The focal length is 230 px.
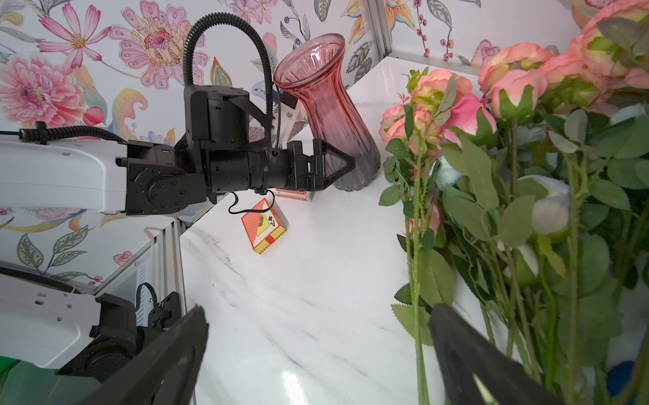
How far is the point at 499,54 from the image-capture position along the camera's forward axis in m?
0.314

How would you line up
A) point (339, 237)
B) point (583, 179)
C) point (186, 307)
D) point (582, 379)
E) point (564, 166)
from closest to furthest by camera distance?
point (582, 379) → point (583, 179) → point (564, 166) → point (339, 237) → point (186, 307)

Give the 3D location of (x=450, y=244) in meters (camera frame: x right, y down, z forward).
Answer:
(0.161, 0.057, 0.274)

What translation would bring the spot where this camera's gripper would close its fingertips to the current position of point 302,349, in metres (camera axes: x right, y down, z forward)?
(-0.021, 0.149, 0.218)

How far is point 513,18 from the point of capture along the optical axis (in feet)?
1.224

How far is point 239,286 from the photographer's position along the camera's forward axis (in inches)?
16.39

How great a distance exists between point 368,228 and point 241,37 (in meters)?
0.464

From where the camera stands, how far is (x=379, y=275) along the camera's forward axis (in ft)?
1.052

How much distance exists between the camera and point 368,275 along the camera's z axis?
32.7 cm

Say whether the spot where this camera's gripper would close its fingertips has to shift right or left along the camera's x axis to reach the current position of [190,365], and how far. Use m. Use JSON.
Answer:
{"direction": "left", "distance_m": 0.048}

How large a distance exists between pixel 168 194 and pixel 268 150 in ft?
0.400

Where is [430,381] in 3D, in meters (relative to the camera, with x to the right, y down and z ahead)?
(0.121, 0.185, 0.240)

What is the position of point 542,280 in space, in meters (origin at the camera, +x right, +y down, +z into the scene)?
(0.218, 0.079, 0.219)

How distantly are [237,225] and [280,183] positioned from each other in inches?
9.60

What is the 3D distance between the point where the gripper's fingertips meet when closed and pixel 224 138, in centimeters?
22.0

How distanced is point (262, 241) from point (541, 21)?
0.560 metres

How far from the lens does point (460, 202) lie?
25.2 cm

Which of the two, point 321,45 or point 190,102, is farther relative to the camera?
point 321,45

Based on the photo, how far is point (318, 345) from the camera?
306mm

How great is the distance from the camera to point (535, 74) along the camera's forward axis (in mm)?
253

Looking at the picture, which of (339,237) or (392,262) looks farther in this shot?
(339,237)

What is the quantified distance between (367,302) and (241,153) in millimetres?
248

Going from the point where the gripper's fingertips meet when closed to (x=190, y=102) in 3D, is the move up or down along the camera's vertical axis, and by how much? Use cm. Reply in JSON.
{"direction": "up", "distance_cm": 13.8}

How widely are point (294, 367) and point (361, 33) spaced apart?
2.317ft

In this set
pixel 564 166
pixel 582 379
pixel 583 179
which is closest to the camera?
pixel 582 379

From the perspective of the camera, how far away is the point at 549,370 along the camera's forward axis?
194mm
